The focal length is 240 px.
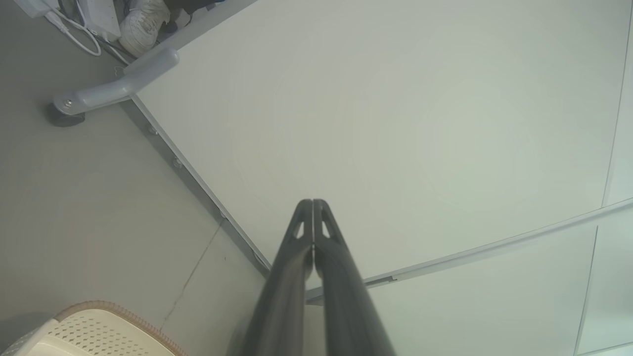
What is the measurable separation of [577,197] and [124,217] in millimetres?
1309

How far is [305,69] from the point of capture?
1.911ft

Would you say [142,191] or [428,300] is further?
[428,300]

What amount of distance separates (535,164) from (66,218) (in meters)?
1.167

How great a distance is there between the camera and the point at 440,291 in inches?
39.72

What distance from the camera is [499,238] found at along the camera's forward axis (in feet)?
2.762

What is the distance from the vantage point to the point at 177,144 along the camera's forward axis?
27.34 inches

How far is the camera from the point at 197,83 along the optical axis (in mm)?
605

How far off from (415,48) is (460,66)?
0.120 meters

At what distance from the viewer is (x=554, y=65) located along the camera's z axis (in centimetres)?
54.6

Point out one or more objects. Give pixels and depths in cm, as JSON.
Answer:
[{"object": "basket", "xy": [99, 321], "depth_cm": 34.9}]

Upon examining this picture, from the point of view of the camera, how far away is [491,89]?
0.588 m

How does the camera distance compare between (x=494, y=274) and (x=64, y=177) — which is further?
(x=494, y=274)

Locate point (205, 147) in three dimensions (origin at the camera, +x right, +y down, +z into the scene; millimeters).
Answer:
(-322, -123, 696)

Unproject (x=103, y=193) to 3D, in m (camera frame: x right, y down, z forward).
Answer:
(-0.491, 0.008, 0.537)

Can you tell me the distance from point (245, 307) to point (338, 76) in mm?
800

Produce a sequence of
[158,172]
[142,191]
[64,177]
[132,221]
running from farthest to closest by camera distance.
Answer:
[158,172] → [142,191] → [132,221] → [64,177]

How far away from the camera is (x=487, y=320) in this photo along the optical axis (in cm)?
110.6
